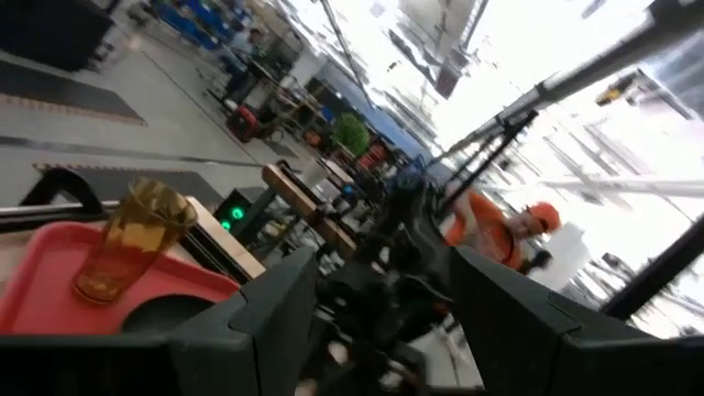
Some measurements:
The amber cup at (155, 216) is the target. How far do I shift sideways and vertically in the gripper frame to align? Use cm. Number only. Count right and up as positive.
[-24.7, -10.5]
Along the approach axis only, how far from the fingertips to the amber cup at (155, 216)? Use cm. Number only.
29.2
